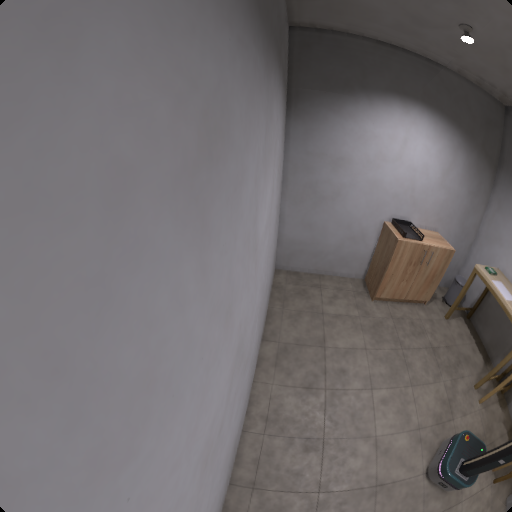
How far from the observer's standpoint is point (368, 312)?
2.002 meters

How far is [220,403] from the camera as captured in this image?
446mm

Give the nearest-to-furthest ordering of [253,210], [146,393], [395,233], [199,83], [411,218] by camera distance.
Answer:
[146,393], [199,83], [253,210], [395,233], [411,218]

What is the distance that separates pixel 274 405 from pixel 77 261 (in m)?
1.586

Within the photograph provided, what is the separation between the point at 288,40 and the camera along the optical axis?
124.5 centimetres

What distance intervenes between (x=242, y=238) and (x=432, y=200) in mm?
2408

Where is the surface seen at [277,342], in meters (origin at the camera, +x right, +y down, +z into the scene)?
(0.183, 0.737, 1.735)

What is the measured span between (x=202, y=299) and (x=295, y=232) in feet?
6.932

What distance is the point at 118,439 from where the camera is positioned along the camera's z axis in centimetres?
10.1

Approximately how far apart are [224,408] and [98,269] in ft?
1.895

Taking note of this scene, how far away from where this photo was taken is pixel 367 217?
2.058m

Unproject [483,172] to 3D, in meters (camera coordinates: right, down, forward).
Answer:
(2.670, -0.980, 1.373)

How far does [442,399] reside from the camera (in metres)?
1.052

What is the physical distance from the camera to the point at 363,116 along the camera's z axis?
153.0 cm

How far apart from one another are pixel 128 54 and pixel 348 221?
2.322 m

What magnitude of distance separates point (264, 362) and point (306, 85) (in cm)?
240.8

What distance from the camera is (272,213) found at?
51.27 inches

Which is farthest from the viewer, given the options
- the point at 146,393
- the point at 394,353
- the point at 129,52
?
the point at 394,353

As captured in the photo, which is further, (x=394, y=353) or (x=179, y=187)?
(x=394, y=353)

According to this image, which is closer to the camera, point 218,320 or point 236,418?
point 218,320

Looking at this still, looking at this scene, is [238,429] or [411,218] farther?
[411,218]

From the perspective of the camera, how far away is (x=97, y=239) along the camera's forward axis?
100 mm

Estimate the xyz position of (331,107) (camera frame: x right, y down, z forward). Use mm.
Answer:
(684, -1346, 1555)
